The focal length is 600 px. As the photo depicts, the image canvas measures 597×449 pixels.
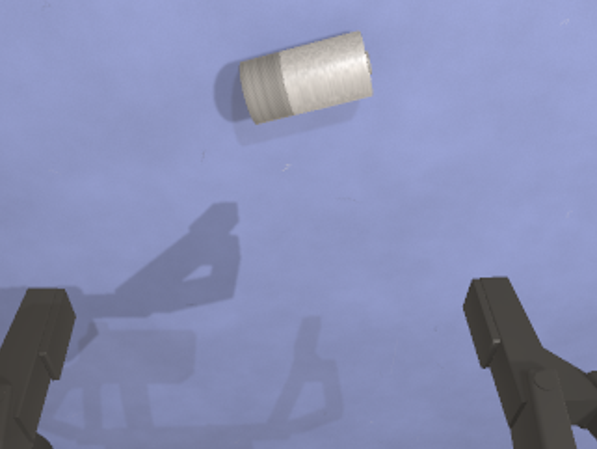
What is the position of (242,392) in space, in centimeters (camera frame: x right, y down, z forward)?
(-3.9, 11.8, 41.9)

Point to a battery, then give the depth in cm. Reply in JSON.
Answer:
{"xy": [305, 77], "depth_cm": 23.7}

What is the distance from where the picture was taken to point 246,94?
24.0 centimetres

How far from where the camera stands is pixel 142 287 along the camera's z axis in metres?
0.346

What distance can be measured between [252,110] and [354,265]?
0.129 metres

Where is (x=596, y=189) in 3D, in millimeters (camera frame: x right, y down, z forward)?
(151, -18, 310)

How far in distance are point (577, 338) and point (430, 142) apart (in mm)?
193

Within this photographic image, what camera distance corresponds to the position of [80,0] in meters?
0.238

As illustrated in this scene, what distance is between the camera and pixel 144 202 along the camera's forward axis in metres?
0.305

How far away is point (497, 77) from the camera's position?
26.7 cm

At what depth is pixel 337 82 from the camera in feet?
0.778

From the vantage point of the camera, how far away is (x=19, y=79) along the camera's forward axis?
0.848ft

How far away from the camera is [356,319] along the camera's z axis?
37.1cm

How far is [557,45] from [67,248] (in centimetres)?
25.8
